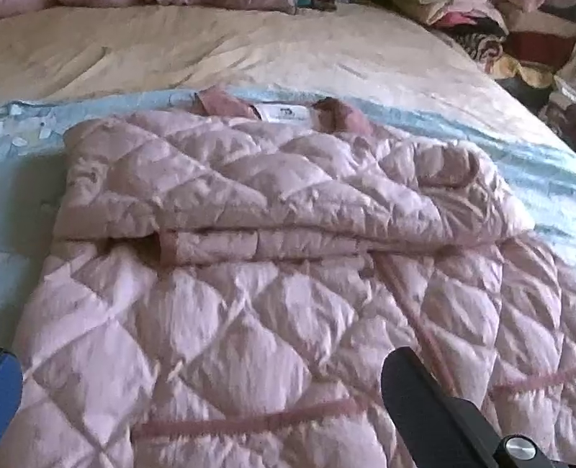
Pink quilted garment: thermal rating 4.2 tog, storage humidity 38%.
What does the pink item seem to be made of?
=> It seems to be made of soft, padded fabric.
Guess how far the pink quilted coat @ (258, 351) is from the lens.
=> Roughly 0.286 m
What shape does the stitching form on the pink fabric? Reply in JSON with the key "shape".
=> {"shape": "diamond"}
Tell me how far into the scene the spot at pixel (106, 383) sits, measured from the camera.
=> Roughly 0.240 m
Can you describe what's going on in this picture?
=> A pink quilted garment is laid out on a fabric-covered surface, with its upper part bearing a folded-over section. Beneath and behind it are light blue and beige fabrics, and a pile of patterned cloth sits in the top right corner. Dark, shiny parts, probably the gripper's, poke in at the lower right.
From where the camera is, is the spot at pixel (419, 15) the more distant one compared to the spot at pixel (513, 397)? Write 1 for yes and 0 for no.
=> 1
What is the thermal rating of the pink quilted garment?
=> The thermal rating of the pink quilted garment is 4.2 tog.
